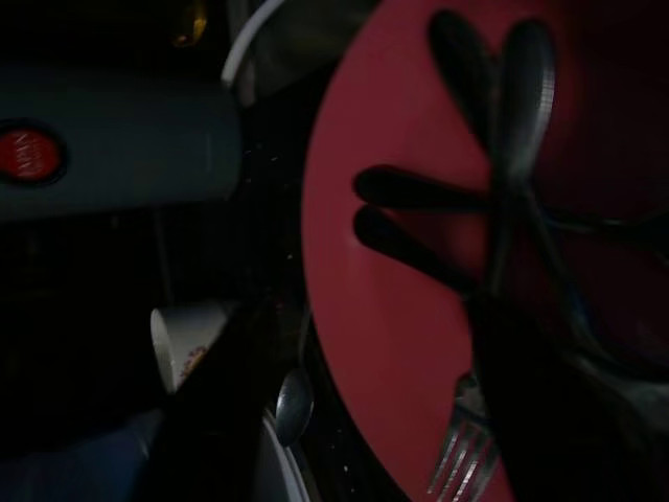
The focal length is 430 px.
Q1. What distance is the spot at pixel column 391, row 269 from the camera at, in cm?
A1. It's roughly 21 cm from the lens.

Q2. If I'm looking through this camera, how far away is the spot at pixel column 443, row 290, in cm?
A2. Roughly 18 cm.

Q3. Say which is more distant from the camera: the spot at pixel column 407, row 389 or the spot at pixel column 49, row 476.
A3. I think the spot at pixel column 49, row 476.

Q4. So how far away from us is the spot at pixel column 530, row 236 in this picture, in cm?
A4. 13 cm.

